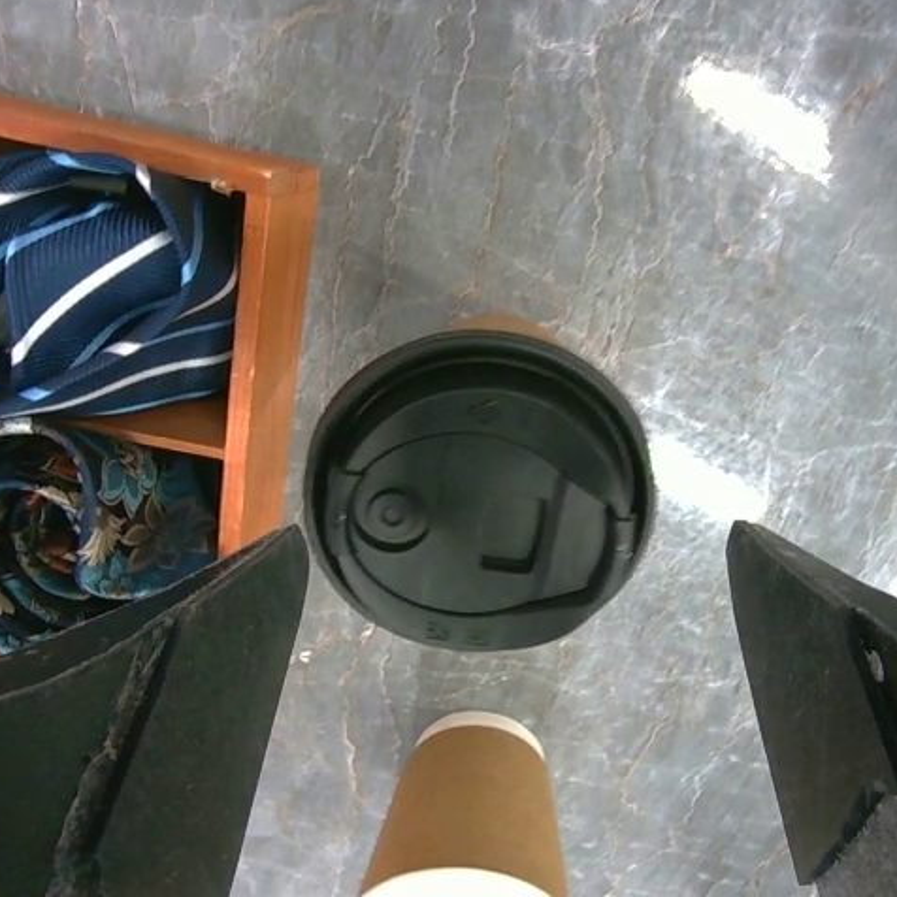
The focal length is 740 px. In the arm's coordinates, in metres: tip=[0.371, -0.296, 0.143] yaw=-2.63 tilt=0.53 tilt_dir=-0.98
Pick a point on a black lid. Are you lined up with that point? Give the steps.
Black lid: at (481, 492)
Where the gripper would land: (521, 489)
Gap right in the image ≈ -0.009 m
Gap up in the image ≈ 0.000 m
Image right, in the arm's axes = (cos(yaw), sin(yaw)) = (cos(-2.63), sin(-2.63)) = (-0.872, -0.490)
Image up, in the arm's axes = (-sin(yaw), cos(yaw)) = (0.490, -0.872)
Move = gap right × image right + gap up × image up = -0.009 × (-0.872, -0.490) + 0.000 × (0.490, -0.872) = (0.008, 0.004) m
Goal = tip + move = (0.371, -0.296) + (0.008, 0.004) = (0.379, -0.292) m
Length of the move = √(0.008² + 0.004²) = 0.009 m
Lined up (within 0.02 m)? 0.009 < 0.02, so yes
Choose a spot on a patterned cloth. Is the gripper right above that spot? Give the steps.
Patterned cloth: at (46, 524)
Where the gripper would land: (521, 489)
Gap right in the image ≈ -0.166 m
Gap up in the image ≈ -0.041 m
Image right, in the arm's axes = (cos(yaw), sin(yaw)) = (cos(-2.63), sin(-2.63)) = (-0.872, -0.490)
Image up, in the arm's axes = (-sin(yaw), cos(yaw)) = (0.490, -0.872)
Move = gap right × image right + gap up × image up = -0.166 × (-0.872, -0.490) + (-0.041) × (0.490, -0.872) = (0.125, 0.117) m
Goal = tip + move = (0.371, -0.296) + (0.125, 0.117) = (0.496, -0.179) m
Length of the move = √(0.125² + 0.117²) = 0.171 m
Lined up (within 0.02 m)? 0.171 ≥ 0.02, so no
